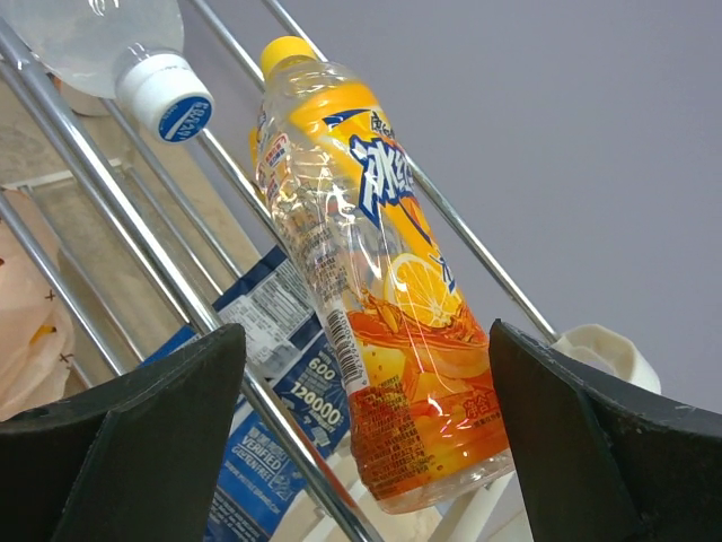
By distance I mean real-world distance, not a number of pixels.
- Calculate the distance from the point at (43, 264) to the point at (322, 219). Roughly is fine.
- 25 cm.
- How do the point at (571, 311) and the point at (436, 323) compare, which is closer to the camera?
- The point at (436, 323).
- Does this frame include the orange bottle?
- Yes.
